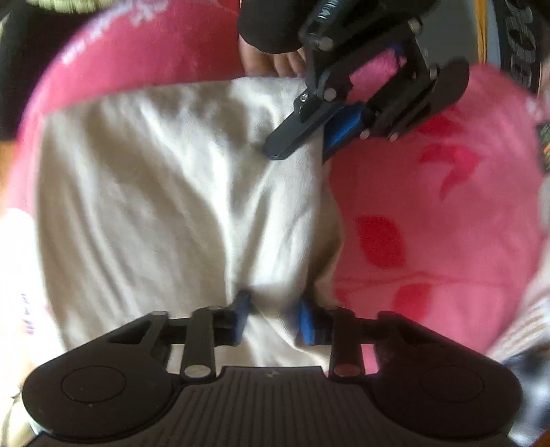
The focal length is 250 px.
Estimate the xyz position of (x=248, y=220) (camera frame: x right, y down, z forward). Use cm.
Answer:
(-1.3, -0.8, 13.7)

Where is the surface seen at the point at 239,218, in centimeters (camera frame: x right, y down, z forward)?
(-1.8, -0.9, 13.6)

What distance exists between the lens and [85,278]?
0.432 ft

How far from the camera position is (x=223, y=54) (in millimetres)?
175

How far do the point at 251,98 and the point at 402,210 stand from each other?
0.471 feet

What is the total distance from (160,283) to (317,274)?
0.311 ft

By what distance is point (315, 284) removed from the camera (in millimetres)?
147

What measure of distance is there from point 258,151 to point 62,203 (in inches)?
5.23

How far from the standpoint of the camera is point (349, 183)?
0.612 feet

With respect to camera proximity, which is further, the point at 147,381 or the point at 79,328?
the point at 79,328

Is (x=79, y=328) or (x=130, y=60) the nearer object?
(x=79, y=328)

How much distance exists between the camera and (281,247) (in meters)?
0.138

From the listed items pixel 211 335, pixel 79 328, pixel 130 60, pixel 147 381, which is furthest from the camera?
pixel 130 60

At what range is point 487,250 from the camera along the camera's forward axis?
0.640 feet

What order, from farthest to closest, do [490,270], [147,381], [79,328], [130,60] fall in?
1. [490,270]
2. [130,60]
3. [79,328]
4. [147,381]

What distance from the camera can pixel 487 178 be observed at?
184mm

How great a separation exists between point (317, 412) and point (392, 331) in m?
0.046

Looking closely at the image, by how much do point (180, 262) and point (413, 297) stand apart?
0.197m

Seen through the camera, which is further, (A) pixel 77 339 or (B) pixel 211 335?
(A) pixel 77 339

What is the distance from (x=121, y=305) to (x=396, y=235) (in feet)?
0.689

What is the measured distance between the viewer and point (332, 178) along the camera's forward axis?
0.609 ft

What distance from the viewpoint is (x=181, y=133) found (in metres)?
0.147

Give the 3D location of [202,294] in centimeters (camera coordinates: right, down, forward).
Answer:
(-4.1, 3.4, 14.4)
